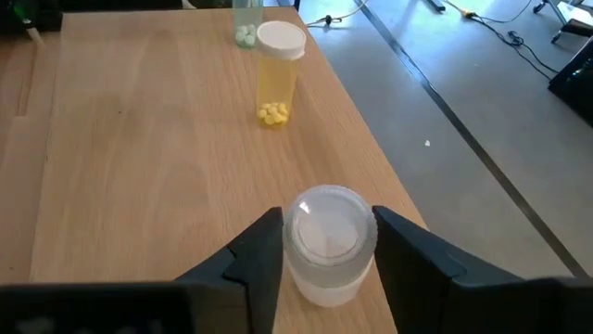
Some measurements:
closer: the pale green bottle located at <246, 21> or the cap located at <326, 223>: The cap.
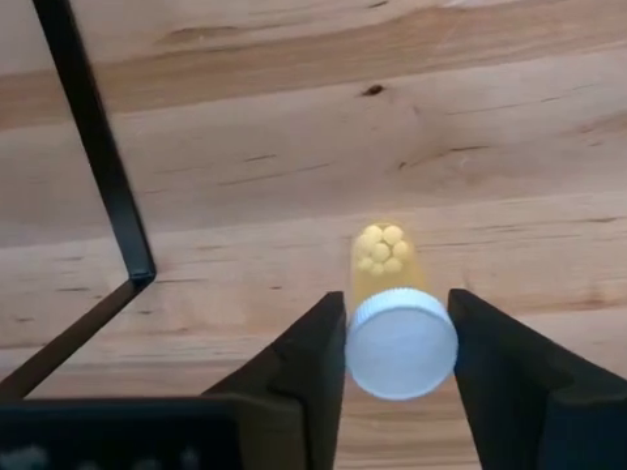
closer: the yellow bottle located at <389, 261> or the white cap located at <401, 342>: The white cap.
